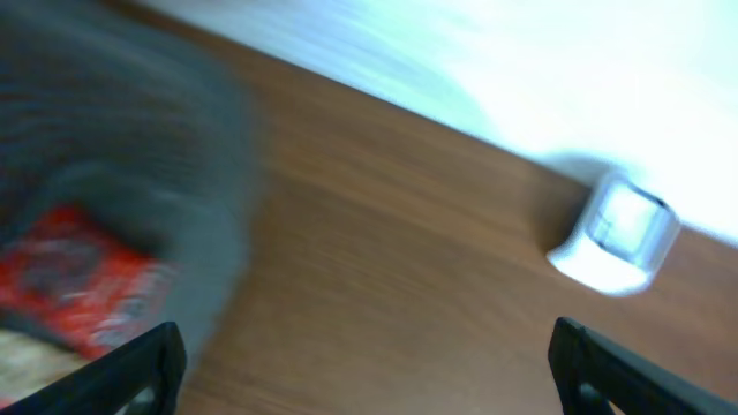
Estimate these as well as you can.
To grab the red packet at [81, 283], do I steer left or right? Left.
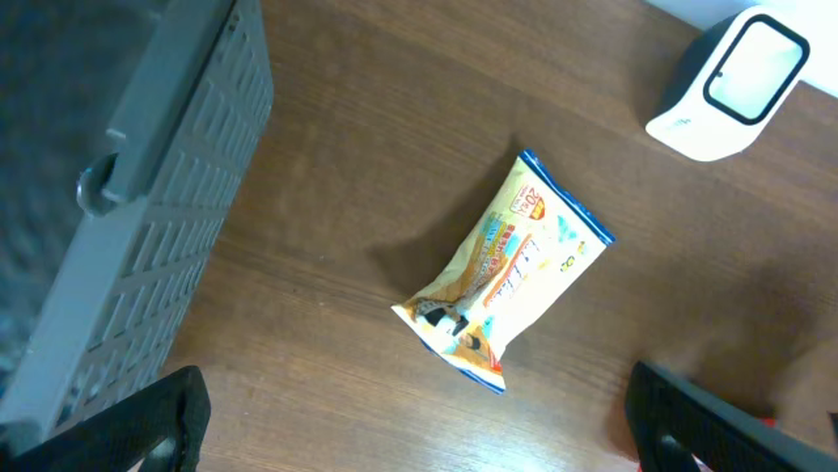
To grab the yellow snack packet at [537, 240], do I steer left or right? Right.
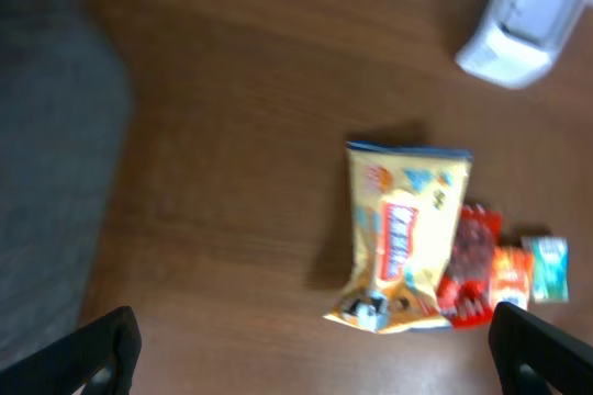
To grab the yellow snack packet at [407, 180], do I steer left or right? Right.
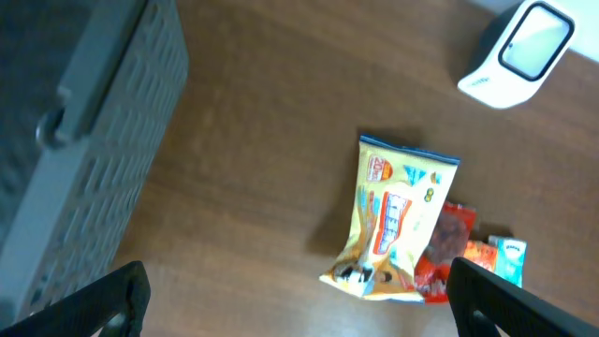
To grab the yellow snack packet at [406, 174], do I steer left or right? Right.
